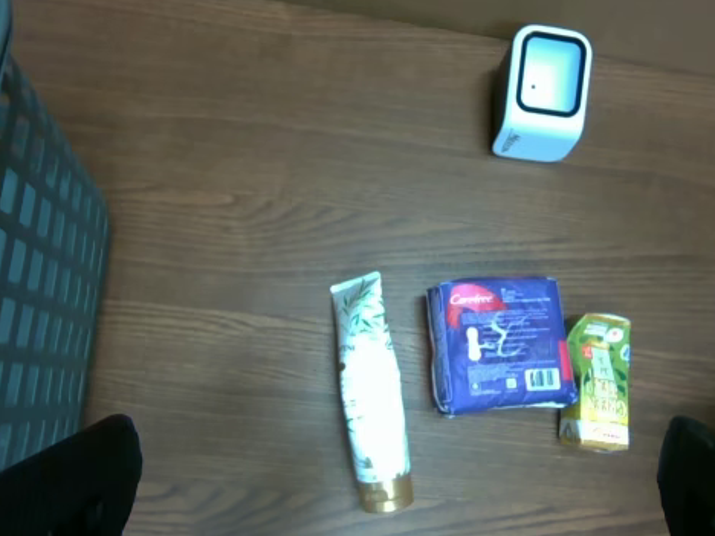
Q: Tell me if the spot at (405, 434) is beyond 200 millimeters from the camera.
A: Yes.
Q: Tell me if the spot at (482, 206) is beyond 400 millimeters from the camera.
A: Yes.
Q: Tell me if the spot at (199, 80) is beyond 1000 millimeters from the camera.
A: No.
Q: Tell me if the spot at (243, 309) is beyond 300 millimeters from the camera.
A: Yes.
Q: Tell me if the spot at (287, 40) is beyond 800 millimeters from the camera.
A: No.
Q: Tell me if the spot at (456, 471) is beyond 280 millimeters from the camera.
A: Yes.
